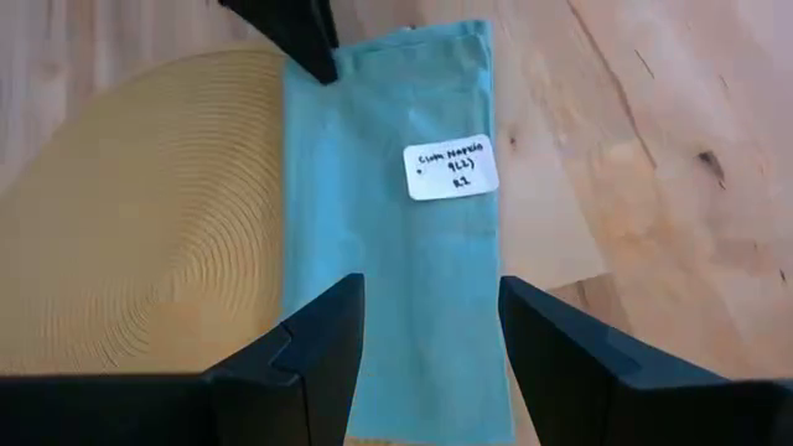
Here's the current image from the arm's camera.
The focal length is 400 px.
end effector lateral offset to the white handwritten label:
20mm to the right
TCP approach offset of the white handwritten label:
137mm
